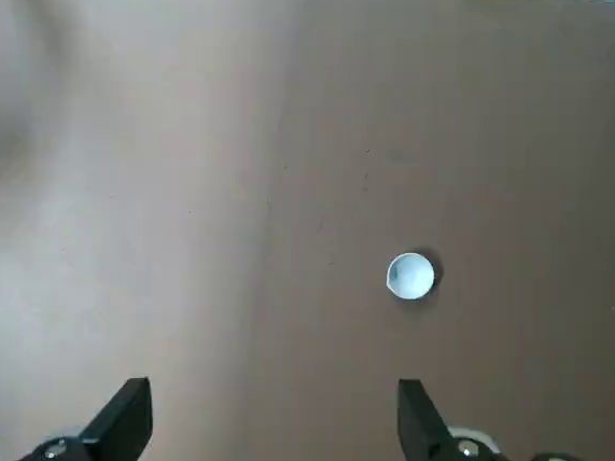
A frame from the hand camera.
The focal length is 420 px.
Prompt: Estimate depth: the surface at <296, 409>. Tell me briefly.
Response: From the lens, the surface at <296, 409> is about 62.2 centimetres away.

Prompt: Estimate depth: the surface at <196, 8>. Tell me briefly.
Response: From the lens, the surface at <196, 8> is about 60.1 centimetres away.

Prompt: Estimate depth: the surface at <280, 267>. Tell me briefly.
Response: From the lens, the surface at <280, 267> is about 61.5 centimetres away.

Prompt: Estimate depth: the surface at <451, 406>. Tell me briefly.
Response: From the lens, the surface at <451, 406> is about 62.2 centimetres away.

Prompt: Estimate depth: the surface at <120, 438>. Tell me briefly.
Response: From the lens, the surface at <120, 438> is about 11.3 centimetres away.

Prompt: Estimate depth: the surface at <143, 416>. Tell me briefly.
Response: From the lens, the surface at <143, 416> is about 13.1 centimetres away.

